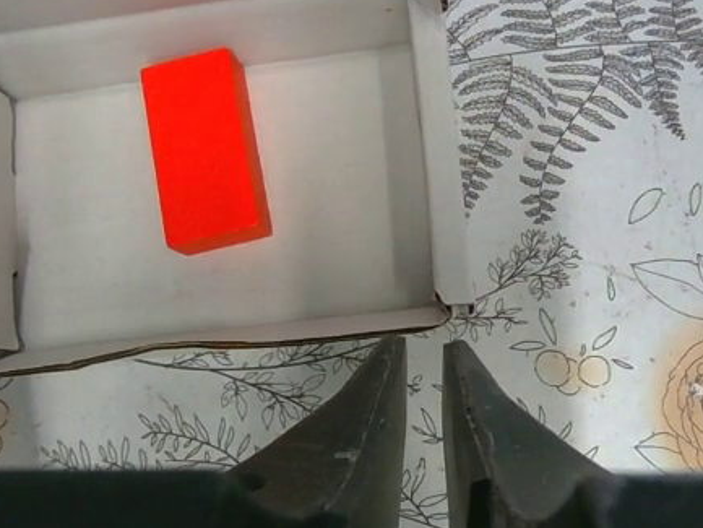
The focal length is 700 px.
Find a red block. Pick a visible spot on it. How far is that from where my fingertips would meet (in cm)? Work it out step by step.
Where the fingertips would meet: at (423, 357), depth ≈ 14.9 cm
Red block: at (211, 194), depth ≈ 17.8 cm
Forward = object depth - fingertip depth = 17.8 - 14.9 = 2.9 cm
Right of the fingertips ≈ -5.4 cm
Down from the fingertips ≈ -3.8 cm
Total distance = sqrt(forward^2 + right^2 + down^2) = sqrt(2.9^2 + (-5.4)^2 + (-3.8)^2) = 7.2 cm
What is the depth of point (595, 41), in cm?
19.6
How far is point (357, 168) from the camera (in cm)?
19.3
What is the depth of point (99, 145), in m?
0.199
